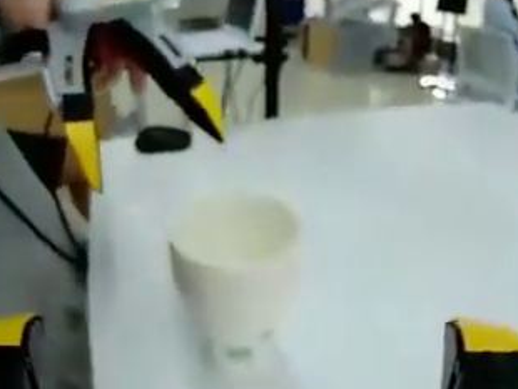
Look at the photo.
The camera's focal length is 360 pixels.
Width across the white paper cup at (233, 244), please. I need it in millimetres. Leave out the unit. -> 63
